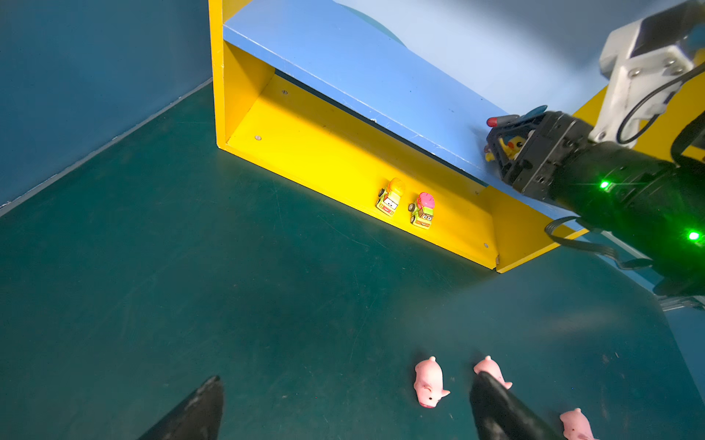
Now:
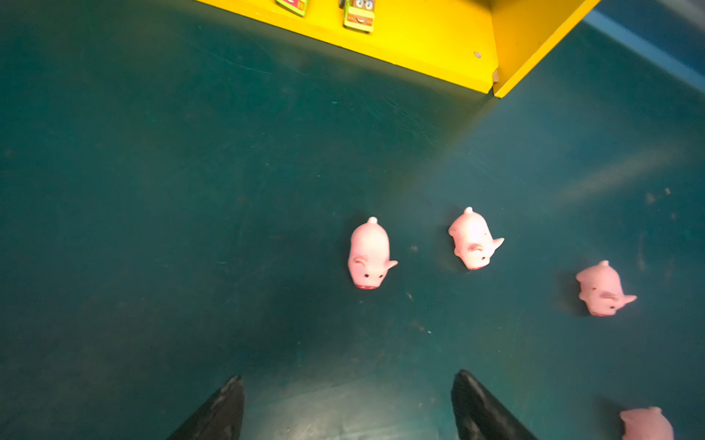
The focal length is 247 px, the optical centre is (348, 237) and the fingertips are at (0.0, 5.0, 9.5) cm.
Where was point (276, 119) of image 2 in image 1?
[371, 277]
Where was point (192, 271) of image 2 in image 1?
[324, 378]
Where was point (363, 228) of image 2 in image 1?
[427, 364]
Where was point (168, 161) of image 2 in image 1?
[313, 299]
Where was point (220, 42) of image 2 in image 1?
[342, 224]
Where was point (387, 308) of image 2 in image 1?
[437, 424]
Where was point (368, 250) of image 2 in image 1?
[432, 380]
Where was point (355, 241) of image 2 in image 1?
[422, 371]
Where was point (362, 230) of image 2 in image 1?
[427, 364]
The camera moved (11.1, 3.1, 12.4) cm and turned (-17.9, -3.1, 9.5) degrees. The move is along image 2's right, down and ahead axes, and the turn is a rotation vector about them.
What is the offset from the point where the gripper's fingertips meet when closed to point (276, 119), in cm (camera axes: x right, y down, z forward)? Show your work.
Match in image 1: (371, 277)
Lens distortion: small
Corrected for the turn = (371, 277) rotated by (17.9, 3.1, -9.5) degrees = (385, 194)
Parallax in x = 385 - 276 = 109 px
Pixels from centre = 385 - 348 = 37 px
Depth = (focal length · move right - pixels from centre · move ahead) / parallax = (247 · 11.1 - 37 · 12.4) / 109 = (2741.7 - 458.8) / 109 = 2282.9 / 109 = 20.9 cm
Right of the camera ≈ -6.1 cm
Down from the camera ≈ -9.4 cm
From the fingertips = (right, down, depth) - fingertips = (-6.1, -9.4, 20.9) - (0.0, 5.0, 9.5) = (-6.1, -14.4, 11.4) cm
If I closed now, would that point be between the fingertips? no
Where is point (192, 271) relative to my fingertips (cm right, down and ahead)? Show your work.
Match in image 1: (324, 378)
Lens distortion: small
Corrected for the turn = (324, 378) rotated by (17.9, 3.1, -9.5) degrees = (354, 290)
Parallax in x = 354 - 192 = 162 px
Pixels from centre = 354 - 348 = 6 px
Depth = (focal length · move right - pixels from centre · move ahead) / parallax = (247 · 11.1 - 6 · 12.4) / 162 = (2741.7 - 74.4) / 162 = 2667.3 / 162 = 16.5 cm
Right of the camera ≈ -10.4 cm
Down from the camera ≈ 2.0 cm
From the fingertips = (right, down, depth) - fingertips = (-10.4, 2.0, 16.5) - (0.0, 5.0, 9.5) = (-10.4, -3.0, 7.0) cm
If I closed now, would that point be between the fingertips? no
